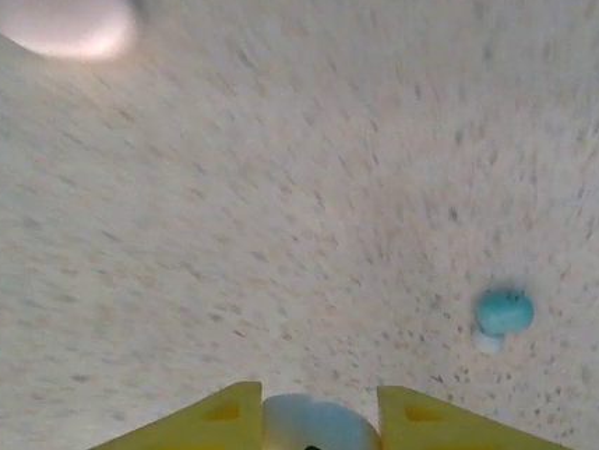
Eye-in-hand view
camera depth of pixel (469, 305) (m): 0.22
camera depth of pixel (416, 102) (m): 0.23
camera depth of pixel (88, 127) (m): 0.25
